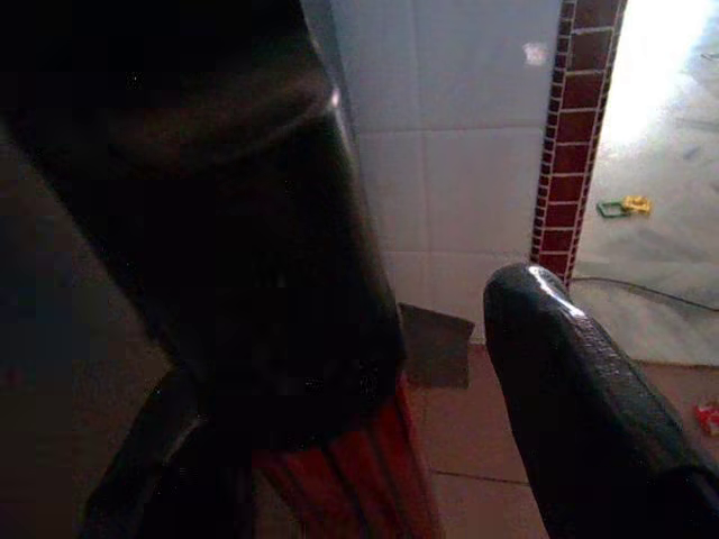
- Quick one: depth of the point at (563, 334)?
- Estimated at 2.8 in.
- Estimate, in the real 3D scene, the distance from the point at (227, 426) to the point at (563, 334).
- I get 2.1 in.
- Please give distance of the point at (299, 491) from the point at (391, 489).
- They're about 0.6 in apart.
